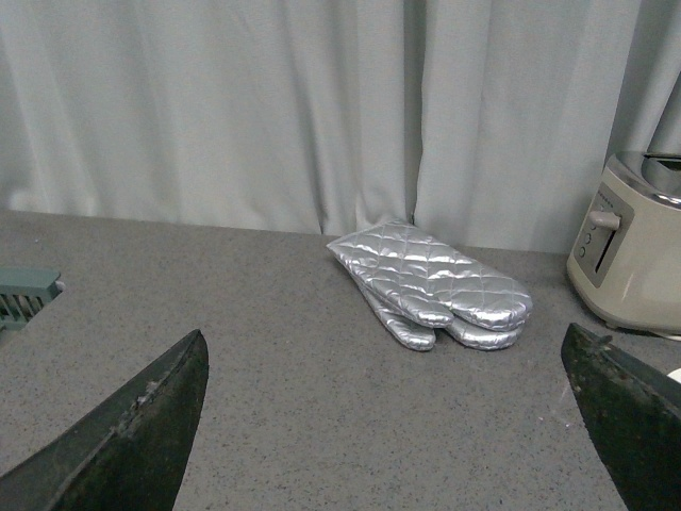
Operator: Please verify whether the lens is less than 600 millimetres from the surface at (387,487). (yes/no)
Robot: Yes.
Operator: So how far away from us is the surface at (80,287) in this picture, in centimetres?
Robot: 57.5 centimetres.
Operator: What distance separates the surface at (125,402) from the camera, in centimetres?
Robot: 7.2 centimetres.
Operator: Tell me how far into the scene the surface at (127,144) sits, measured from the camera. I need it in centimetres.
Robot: 65.6 centimetres.
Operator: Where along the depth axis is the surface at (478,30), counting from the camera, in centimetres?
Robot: 50.7 centimetres.
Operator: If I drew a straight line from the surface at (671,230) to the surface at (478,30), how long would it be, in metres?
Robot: 0.313 metres.
